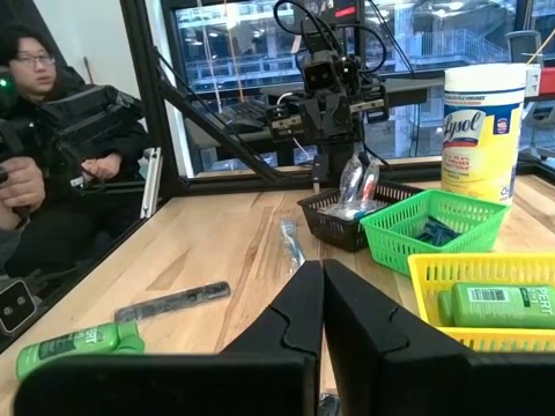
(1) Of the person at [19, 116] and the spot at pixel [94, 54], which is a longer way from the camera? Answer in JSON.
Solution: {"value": "spot at pixel [94, 54]"}
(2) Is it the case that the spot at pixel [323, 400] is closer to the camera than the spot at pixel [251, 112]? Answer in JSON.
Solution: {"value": true}
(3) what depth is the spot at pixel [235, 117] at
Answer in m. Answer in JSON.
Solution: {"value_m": 1.197}
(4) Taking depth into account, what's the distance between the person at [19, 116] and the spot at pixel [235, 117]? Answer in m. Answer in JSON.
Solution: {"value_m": 0.594}
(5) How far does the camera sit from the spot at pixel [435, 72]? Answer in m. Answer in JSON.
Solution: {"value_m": 3.376}
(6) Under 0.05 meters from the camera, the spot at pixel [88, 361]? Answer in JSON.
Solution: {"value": true}
